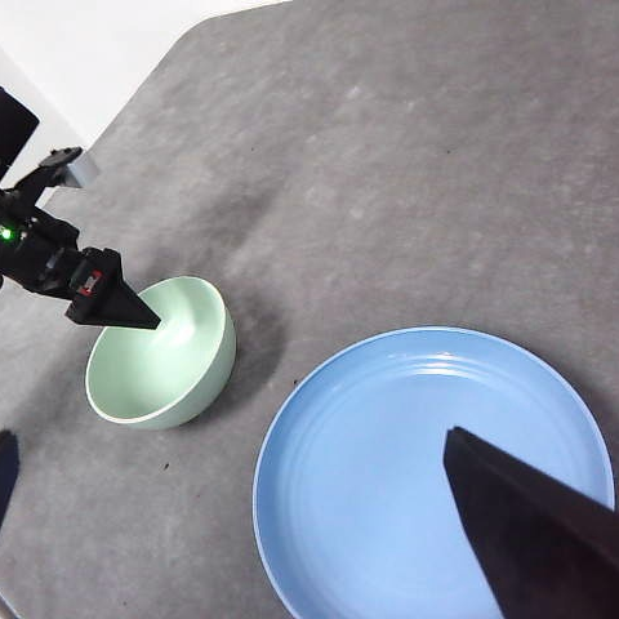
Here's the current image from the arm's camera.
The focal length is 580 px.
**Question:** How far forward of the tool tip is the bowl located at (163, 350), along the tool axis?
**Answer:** 37.6 centimetres

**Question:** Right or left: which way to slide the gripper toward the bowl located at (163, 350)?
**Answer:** left

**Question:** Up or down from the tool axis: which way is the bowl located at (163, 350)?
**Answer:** down

